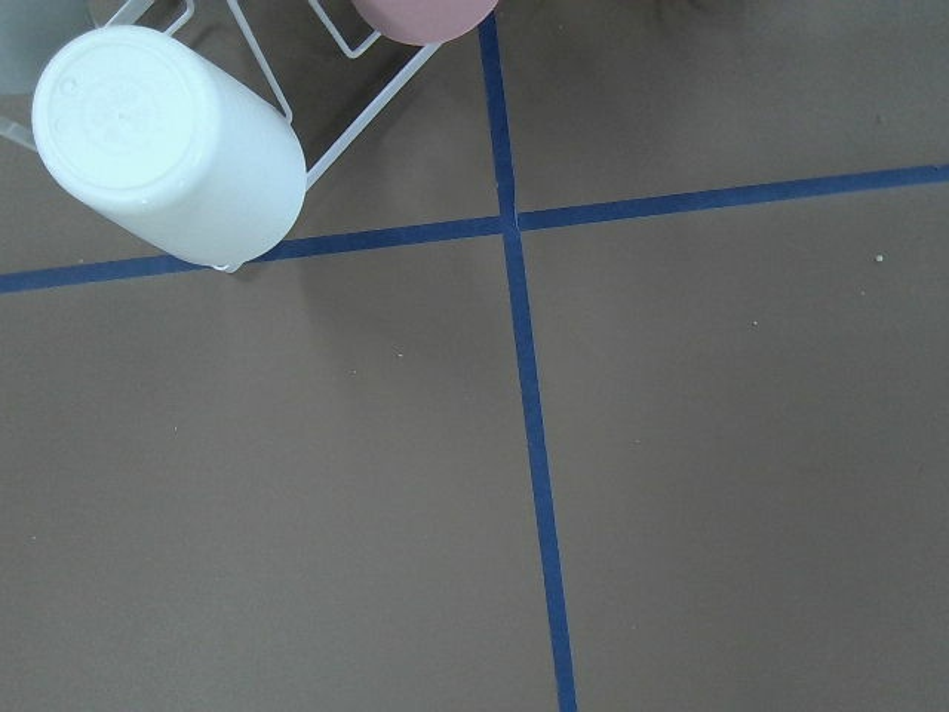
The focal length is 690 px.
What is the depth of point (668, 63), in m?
0.370
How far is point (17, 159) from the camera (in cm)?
36.5
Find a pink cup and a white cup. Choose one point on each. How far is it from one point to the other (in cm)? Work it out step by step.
Pink cup: at (433, 22), depth ~ 30.0 cm
White cup: at (146, 132), depth ~ 20.8 cm
Offset across the image ~ 11.3 cm
Depth offset = 30.0 - 20.8 = 9.2 cm
Total distance = sqrt(offset across the image**2 + depth offset**2) = sqrt(11.3**2 + 9.2**2) = 14.6 cm
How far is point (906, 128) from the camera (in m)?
0.373
